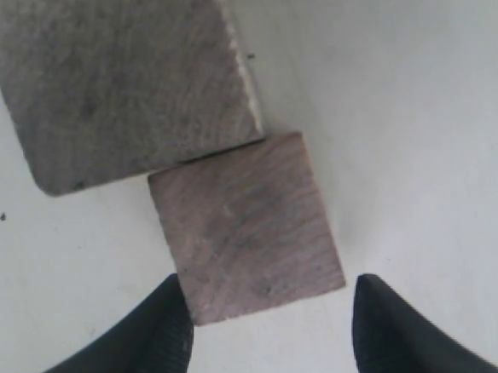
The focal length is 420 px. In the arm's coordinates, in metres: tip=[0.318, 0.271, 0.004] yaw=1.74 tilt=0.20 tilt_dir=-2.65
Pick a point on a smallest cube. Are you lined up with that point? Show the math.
Smallest cube: pixel (247, 230)
Spot straight below the gripper: (279, 274)
Error right in the image ≈ -0.008 m
Error up in the image ≈ 0.027 m
Image right, in the arm's axes = (cos(yaw), sin(yaw)) = (cos(1.74), sin(1.74)) = (-0.168, 0.986)
Image up, in the arm's axes = (-sin(yaw), cos(yaw)) = (-0.986, -0.168)
Move = error right × image right + error up × image up = -0.008 × (-0.168, 0.986) + 0.027 × (-0.986, -0.168) = (-0.025, -0.012) m
Goal = tip + move = (0.318, 0.271) + (-0.025, -0.012) = (0.293, 0.259) m
Length of the move = √((-0.025)² + (-0.012)²) = 0.028 m
Lined up (within 0.02 m)? 0.028 ≥ 0.02, so no
